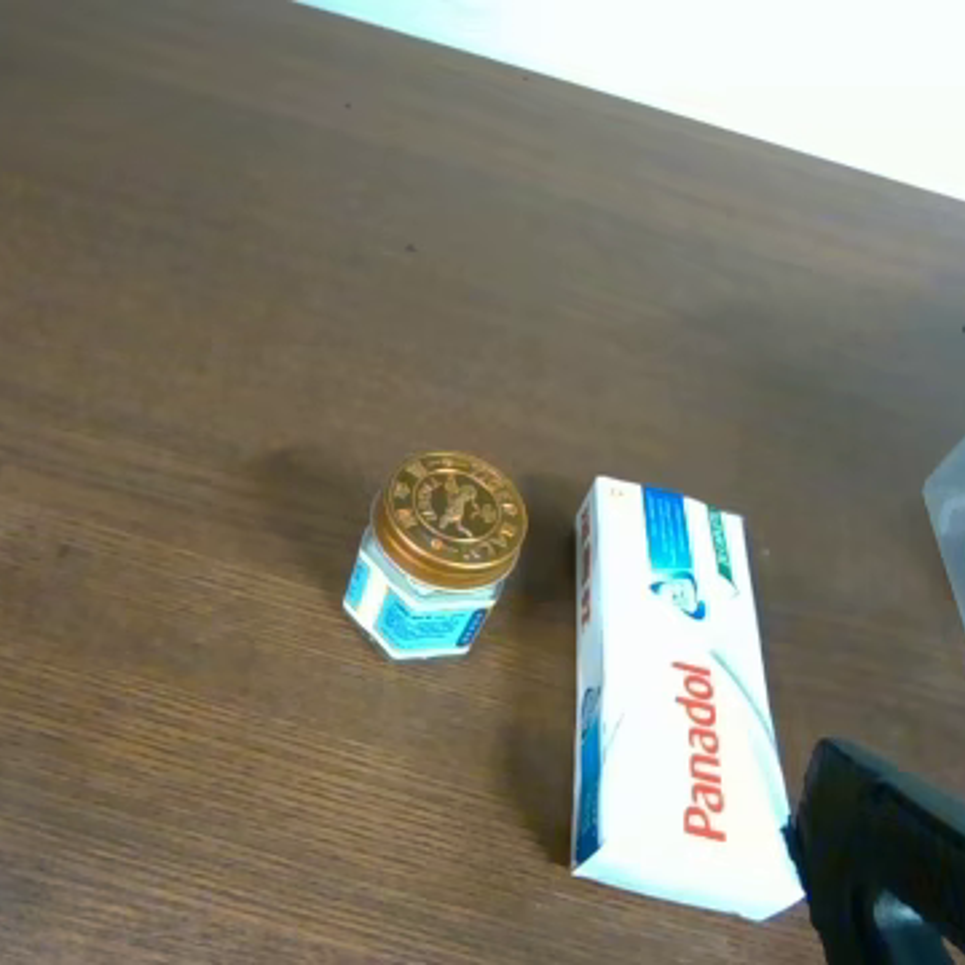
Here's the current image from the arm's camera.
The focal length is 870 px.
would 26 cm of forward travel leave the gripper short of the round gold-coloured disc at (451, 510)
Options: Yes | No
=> No
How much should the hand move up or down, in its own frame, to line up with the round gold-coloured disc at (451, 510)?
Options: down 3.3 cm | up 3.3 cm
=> down 3.3 cm
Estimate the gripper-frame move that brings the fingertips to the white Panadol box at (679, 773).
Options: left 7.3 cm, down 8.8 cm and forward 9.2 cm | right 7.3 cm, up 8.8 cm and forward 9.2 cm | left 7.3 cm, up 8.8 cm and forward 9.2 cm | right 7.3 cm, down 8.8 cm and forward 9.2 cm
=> right 7.3 cm, down 8.8 cm and forward 9.2 cm
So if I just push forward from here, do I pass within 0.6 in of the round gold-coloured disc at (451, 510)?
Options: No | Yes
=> No
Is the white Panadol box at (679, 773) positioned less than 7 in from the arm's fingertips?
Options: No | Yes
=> Yes
